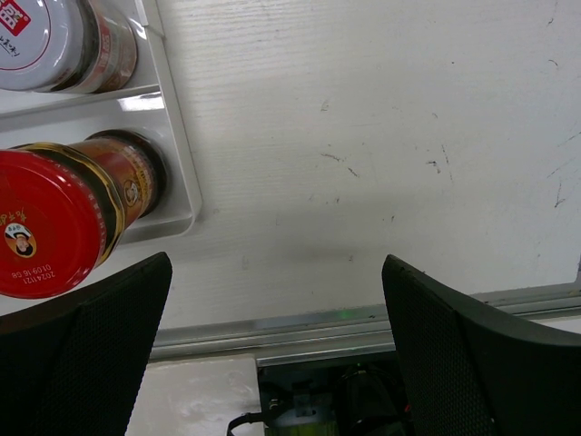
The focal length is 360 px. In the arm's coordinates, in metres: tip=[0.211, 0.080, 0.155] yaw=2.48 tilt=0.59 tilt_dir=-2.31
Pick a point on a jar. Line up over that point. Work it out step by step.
Jar: pixel (69, 45)
Where the gripper would land: (273, 190)
Error right in the image ≈ -0.094 m
Error up in the image ≈ 0.089 m
Image right, in the arm's axes = (cos(yaw), sin(yaw)) = (cos(2.48), sin(2.48)) = (-0.789, 0.614)
Image up, in the arm's axes = (-sin(yaw), cos(yaw)) = (-0.614, -0.789)
Move = error right × image right + error up × image up = -0.094 × (-0.789, 0.614) + 0.089 × (-0.614, -0.789) = (0.020, -0.128) m
New position = tip + move = (0.211, 0.080) + (0.020, -0.128) = (0.231, -0.048) m
Length of the move = √(0.020² + (-0.128)²) = 0.130 m
Lined up before moving (within 0.02 m)? 0.130 ≥ 0.02, so no
